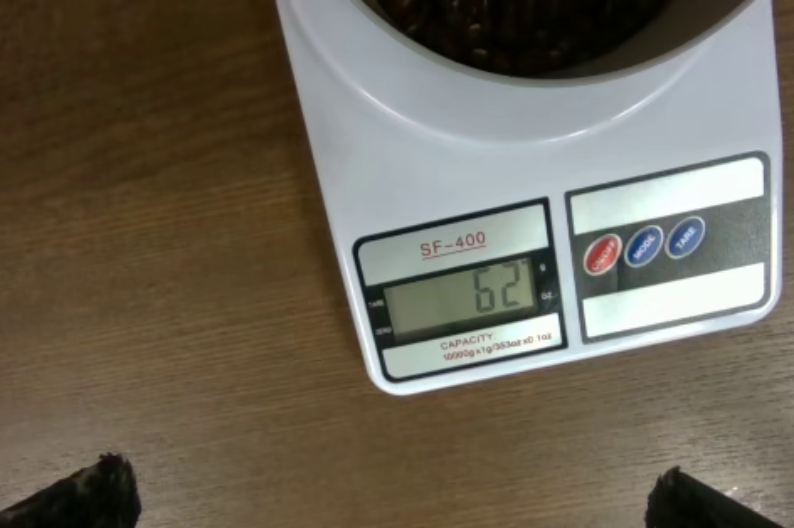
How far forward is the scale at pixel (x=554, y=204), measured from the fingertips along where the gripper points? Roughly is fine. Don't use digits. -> Four inches.
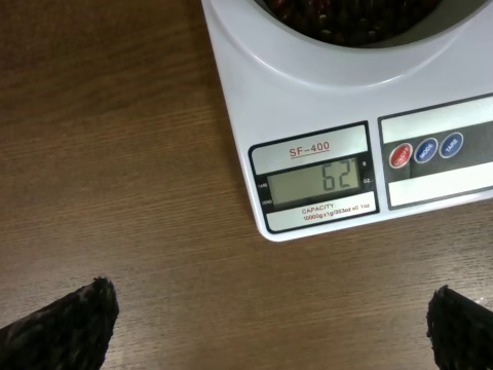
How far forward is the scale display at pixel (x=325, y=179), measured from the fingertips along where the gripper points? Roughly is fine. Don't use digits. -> Four inches.
